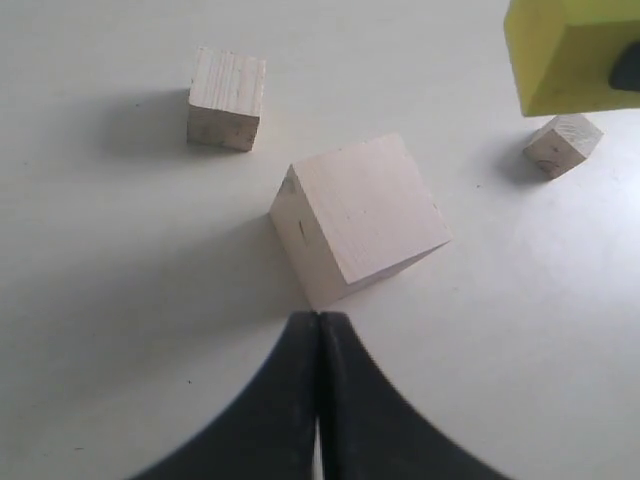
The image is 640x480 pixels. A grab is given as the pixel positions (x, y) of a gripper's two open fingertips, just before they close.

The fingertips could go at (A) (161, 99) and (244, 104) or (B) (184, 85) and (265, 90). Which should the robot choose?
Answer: B

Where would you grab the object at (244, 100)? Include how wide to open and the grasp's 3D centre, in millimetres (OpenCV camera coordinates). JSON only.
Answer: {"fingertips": [[177, 97], [270, 113]], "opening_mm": 69, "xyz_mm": [-70, -83, 369]}

